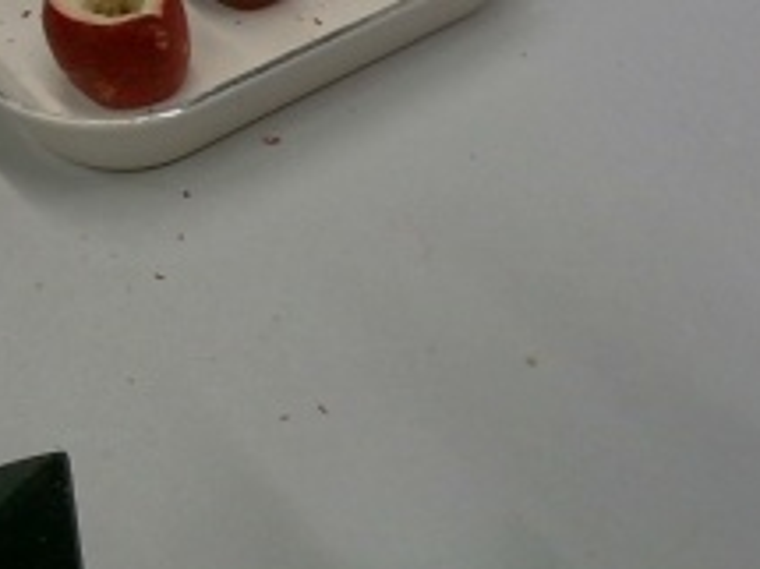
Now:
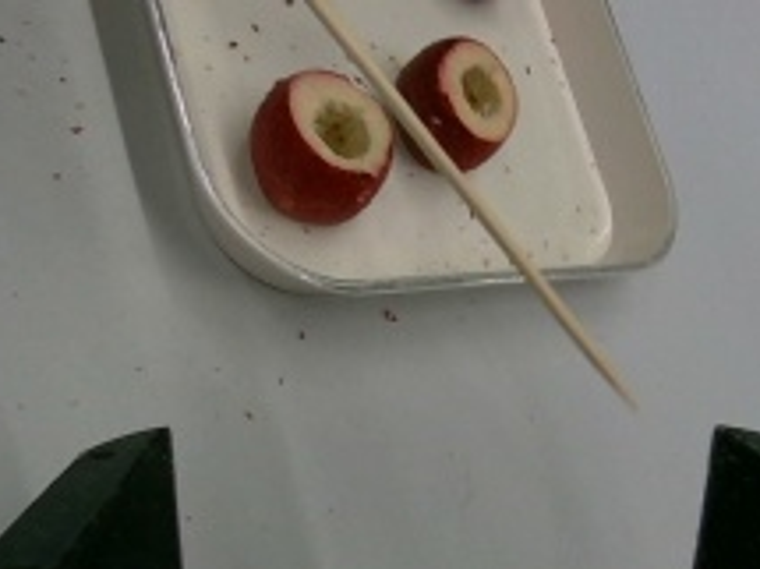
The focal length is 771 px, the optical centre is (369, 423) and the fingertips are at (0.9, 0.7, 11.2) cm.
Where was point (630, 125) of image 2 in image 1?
out of view
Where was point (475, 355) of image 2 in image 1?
[382, 130]
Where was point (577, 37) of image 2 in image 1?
out of view
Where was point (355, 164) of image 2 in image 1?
[134, 14]
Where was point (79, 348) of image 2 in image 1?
out of view
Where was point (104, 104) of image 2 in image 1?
out of view
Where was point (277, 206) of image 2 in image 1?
[106, 103]
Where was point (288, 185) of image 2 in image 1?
[91, 71]
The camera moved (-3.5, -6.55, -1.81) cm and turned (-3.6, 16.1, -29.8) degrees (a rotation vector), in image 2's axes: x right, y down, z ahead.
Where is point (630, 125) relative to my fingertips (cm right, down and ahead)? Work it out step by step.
In image 1: out of view, so can't triangulate
Depth ~ 23.1 cm
Right of the camera = (x - centre x) * depth / focal length = (630 - 369) * 23.1 / 771 = 7.8 cm
Down from the camera = (y - centre y) * depth / focal length = (125 - 423) * 23.1 / 771 = -8.9 cm
From the fingertips = (right, down, depth) - fingertips = (7.8, -8.9, 23.1) - (0.9, 0.7, 11.2) = (6.9, -9.6, 11.9) cm
Between the fingers? no
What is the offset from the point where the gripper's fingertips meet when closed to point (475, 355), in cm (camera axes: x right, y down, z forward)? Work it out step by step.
In image 1: (382, 130)
Lens distortion: small
Without the rotation = (382, 130) rotated by (3.6, -16.1, 29.8) degrees = (333, 64)
Disparity in y = 64 - 355 = -291 px
Pixels from centre = 64 - 423 = -359 px
Depth = (focal length * move down - pixels from centre * move ahead) / disparity = (771 * (-6.55) - (-359) * (-1.81)) / (-291) = (-5050.05 - 649.79) / (-291) = -5699.84 / (-291) = 19.6 cm
Right of the camera = (x - centre x) * depth / focal length = (475 - 369) * 19.6 / 771 = 2.7 cm
Down from the camera = (y - centre y) * depth / focal length = (355 - 423) * 19.6 / 771 = -1.7 cm
From the fingertips = (right, down, depth) - fingertips = (2.7, -1.7, 19.6) - (0.9, 0.7, 11.2) = (1.8, -2.4, 8.4) cm
Between the fingers? no
